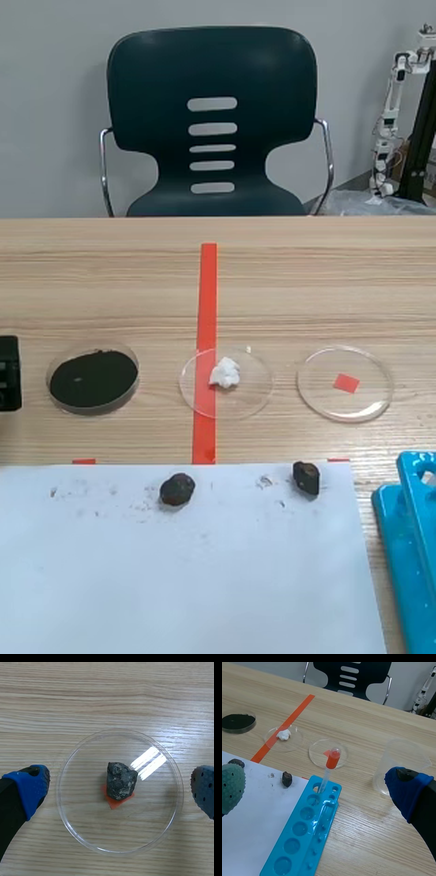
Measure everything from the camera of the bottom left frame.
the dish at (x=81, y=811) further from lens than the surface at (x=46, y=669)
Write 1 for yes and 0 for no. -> 0
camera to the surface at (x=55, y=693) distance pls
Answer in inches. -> 6.2
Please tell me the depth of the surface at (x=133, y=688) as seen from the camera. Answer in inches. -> 6.3
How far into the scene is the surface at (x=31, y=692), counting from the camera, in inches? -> 6.2
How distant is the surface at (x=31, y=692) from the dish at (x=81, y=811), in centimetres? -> 11.7
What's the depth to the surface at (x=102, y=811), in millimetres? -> 135
